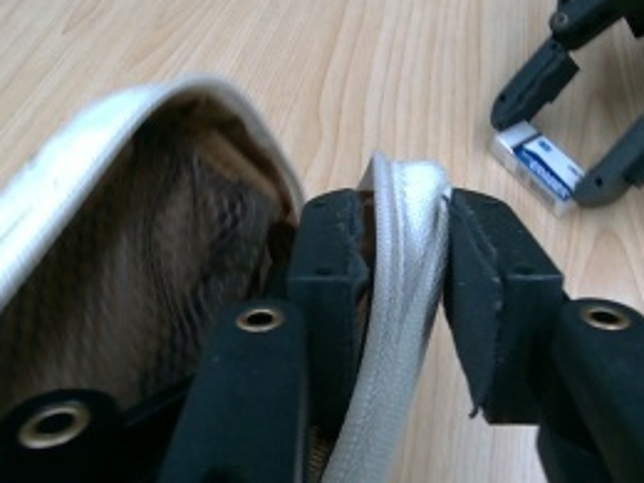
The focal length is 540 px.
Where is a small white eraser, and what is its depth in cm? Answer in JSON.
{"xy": [528, 154], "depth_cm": 21.9}
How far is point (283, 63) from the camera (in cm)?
27.8
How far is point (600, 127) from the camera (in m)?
0.24
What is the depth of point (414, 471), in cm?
16.7
